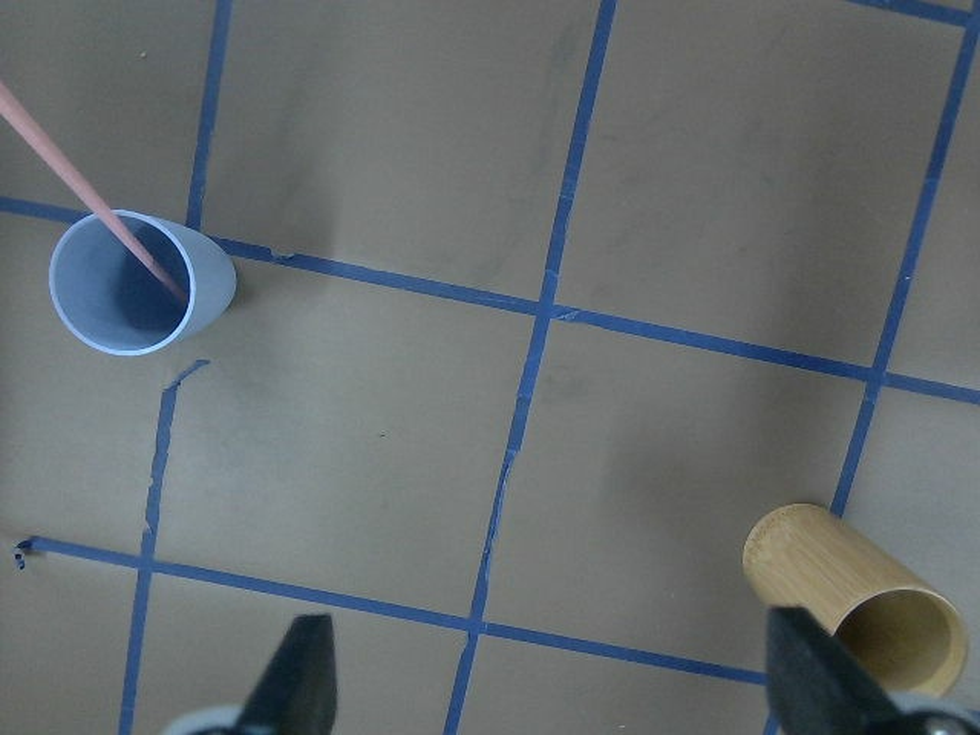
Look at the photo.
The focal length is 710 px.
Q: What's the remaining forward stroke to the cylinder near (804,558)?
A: 27.6cm
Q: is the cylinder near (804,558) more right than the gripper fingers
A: yes
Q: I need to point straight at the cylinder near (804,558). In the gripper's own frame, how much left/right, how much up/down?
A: right: 18.2cm / down: 9.2cm
